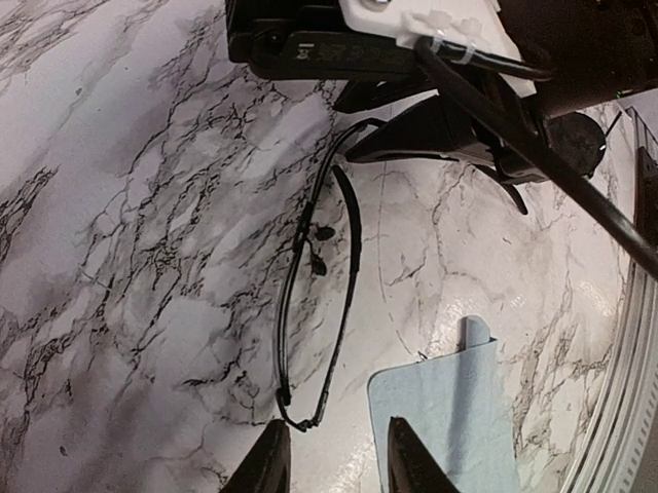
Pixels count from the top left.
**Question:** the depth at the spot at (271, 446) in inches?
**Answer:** 3.0

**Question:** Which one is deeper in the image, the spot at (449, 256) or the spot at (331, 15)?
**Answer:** spot at (449, 256)

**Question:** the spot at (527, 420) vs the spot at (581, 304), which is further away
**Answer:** spot at (581, 304)

